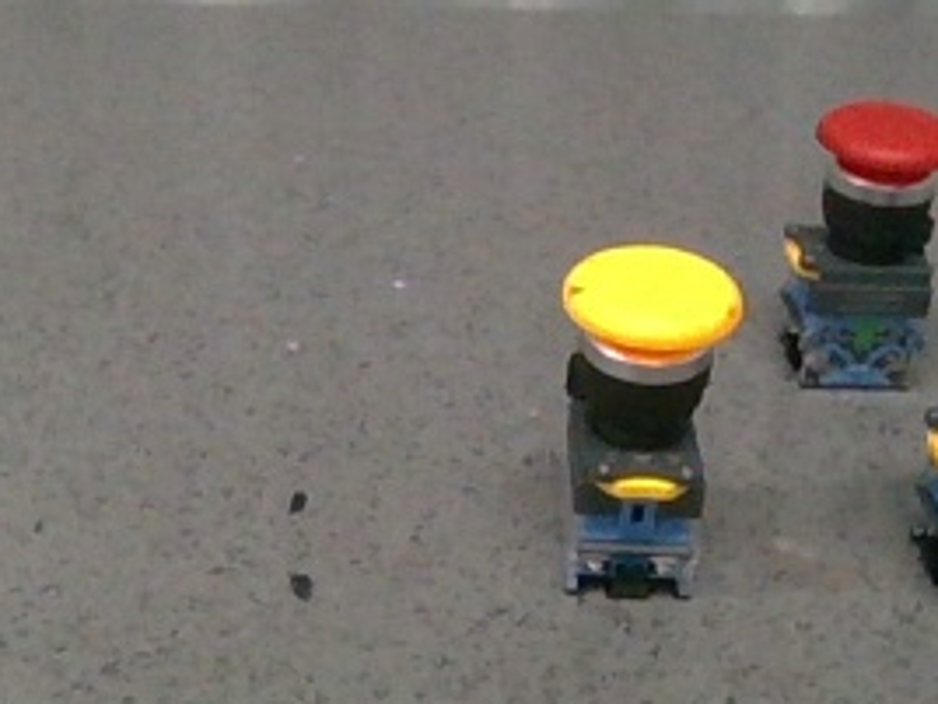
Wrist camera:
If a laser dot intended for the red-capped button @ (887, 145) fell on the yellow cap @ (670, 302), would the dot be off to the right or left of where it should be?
Left.
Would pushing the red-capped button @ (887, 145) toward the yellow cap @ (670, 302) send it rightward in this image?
No.
